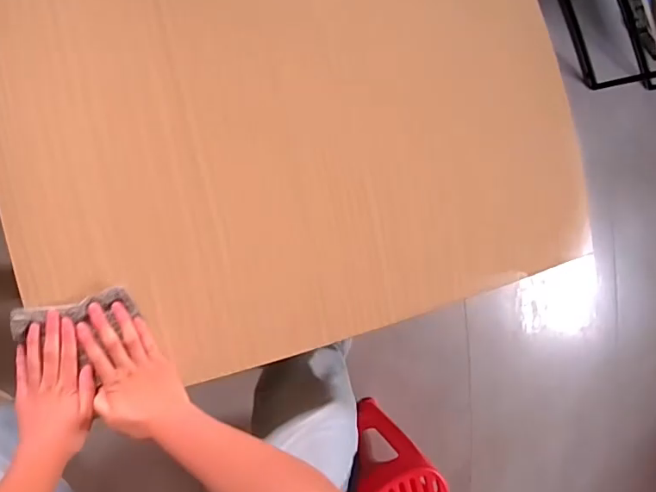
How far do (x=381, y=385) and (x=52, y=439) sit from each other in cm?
97.0

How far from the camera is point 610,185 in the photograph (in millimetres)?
1627

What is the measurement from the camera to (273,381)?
87.7cm

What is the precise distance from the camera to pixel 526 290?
4.943 ft

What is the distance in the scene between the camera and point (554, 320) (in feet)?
4.968

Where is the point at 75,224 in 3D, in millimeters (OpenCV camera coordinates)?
(-263, -27, 514)

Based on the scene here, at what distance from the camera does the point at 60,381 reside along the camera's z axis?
0.488 metres

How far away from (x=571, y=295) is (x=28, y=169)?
155.2 centimetres

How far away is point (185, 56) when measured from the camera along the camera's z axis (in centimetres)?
56.4

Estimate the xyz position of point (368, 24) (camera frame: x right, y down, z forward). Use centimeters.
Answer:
(7.1, -29.0, 66.6)

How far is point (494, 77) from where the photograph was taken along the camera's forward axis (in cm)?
76.1

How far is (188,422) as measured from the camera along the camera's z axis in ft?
1.450

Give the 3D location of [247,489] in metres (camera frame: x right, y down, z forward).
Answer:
(-0.049, 0.170, 0.342)

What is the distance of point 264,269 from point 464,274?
29.7cm

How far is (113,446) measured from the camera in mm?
1011
